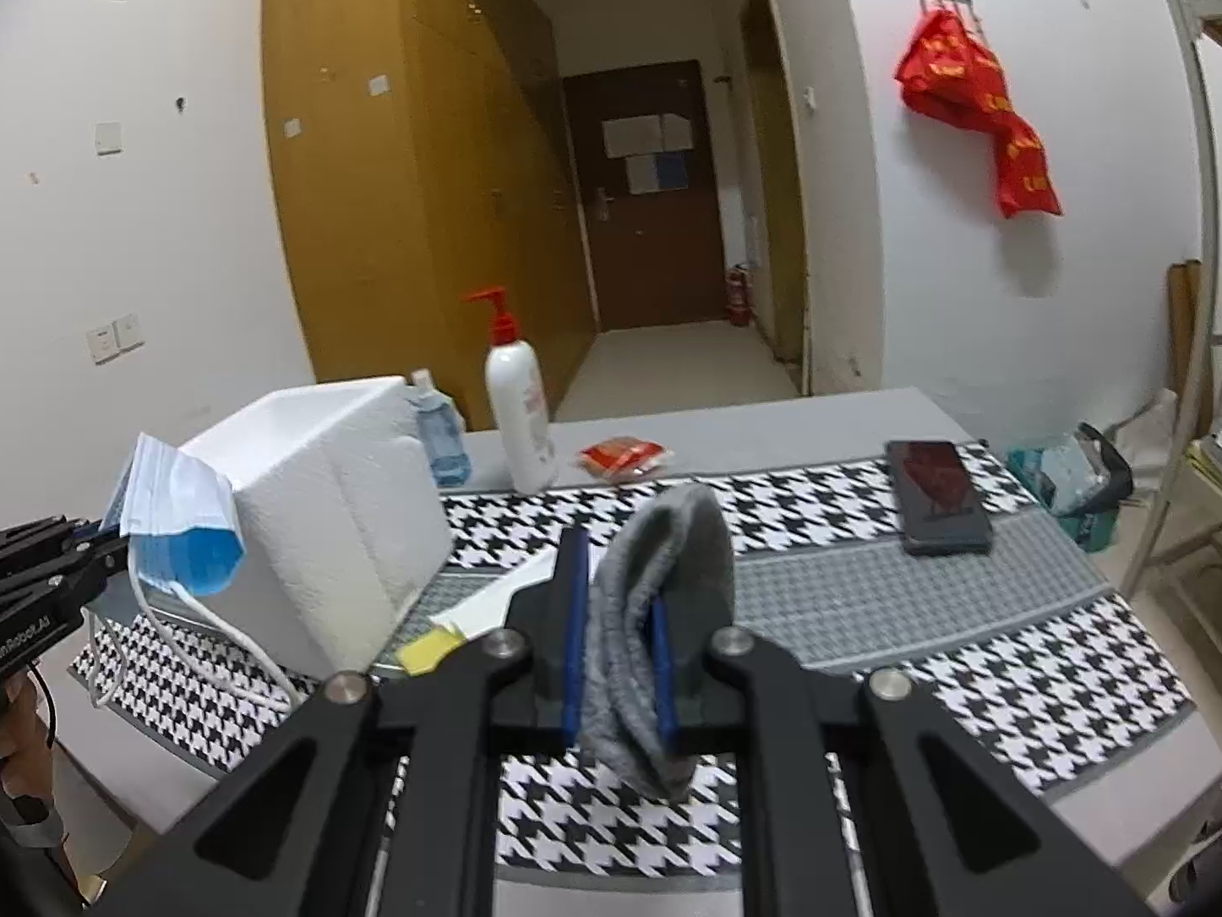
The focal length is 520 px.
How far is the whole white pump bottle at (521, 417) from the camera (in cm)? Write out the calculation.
Physical span: about 20.0 cm
Endpoints: (495, 286), (536, 492)
Span in the image = sqrt((536 - 495)^2 + (492 - 286)^2) = 210 px
Distance from the camera = focal length * physical span / span in the image = 520 * 20.0 / 210 = 49.5 cm
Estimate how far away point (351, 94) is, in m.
1.243
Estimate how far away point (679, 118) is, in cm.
339.3
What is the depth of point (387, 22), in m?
1.142
